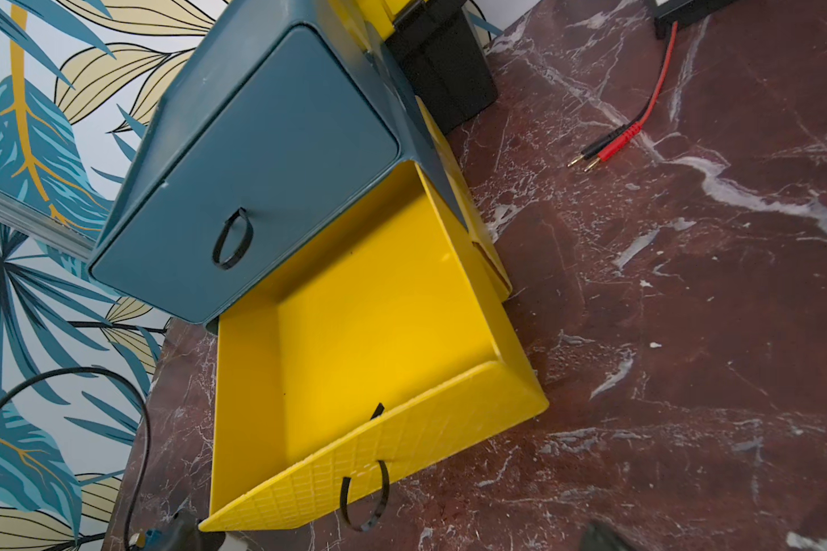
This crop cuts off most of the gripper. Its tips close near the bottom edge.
(1) What's the straight-line gap from fingertip to the drawer at (374, 325)? Report lengths in centimetres. Roughly is fine. Answer in JSON.
Solution: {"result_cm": 18}
